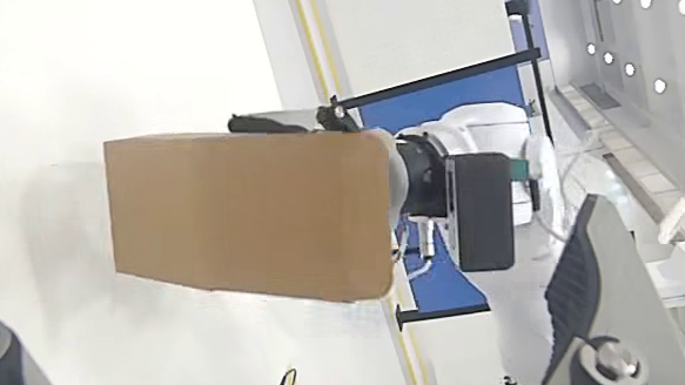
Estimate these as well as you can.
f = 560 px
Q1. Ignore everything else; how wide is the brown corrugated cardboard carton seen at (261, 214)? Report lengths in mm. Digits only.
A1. 84

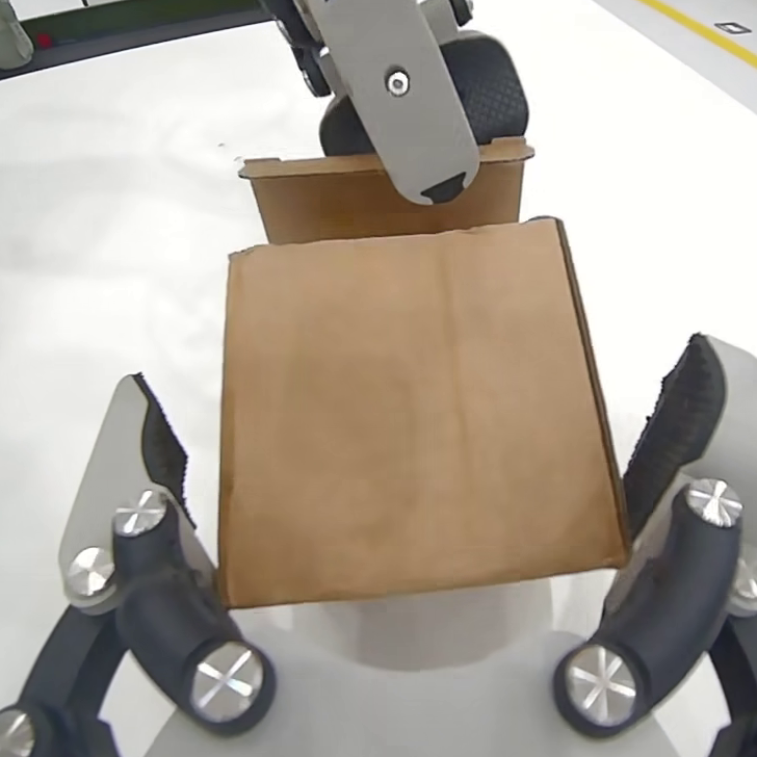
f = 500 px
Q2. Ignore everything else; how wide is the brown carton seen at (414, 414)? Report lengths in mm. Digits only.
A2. 77

